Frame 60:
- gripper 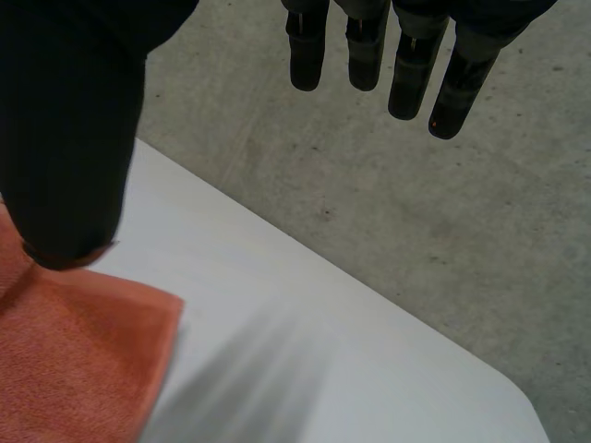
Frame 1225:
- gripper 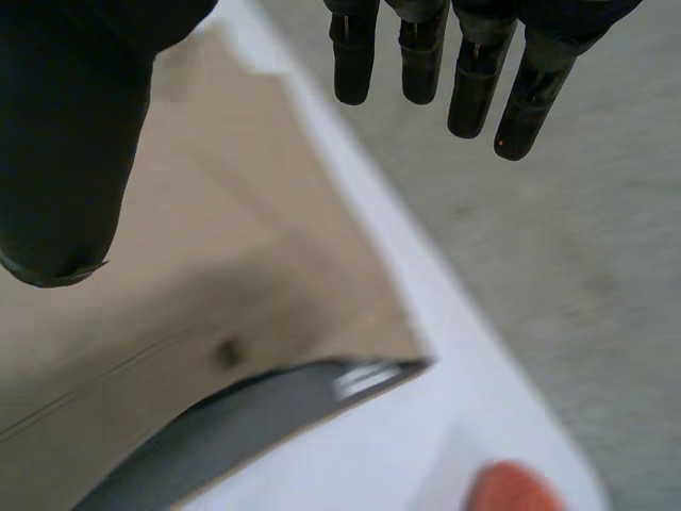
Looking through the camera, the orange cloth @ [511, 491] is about 34.6cm away.
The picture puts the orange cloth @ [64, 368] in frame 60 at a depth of 24.2cm.
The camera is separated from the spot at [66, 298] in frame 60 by 28.6cm.
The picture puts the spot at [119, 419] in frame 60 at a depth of 23.2cm.
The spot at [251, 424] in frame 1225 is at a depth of 27.1cm.
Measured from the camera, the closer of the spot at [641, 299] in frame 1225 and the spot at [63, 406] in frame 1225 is the spot at [63, 406] in frame 1225.
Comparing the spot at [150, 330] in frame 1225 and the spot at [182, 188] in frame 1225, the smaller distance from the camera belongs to the spot at [150, 330] in frame 1225.
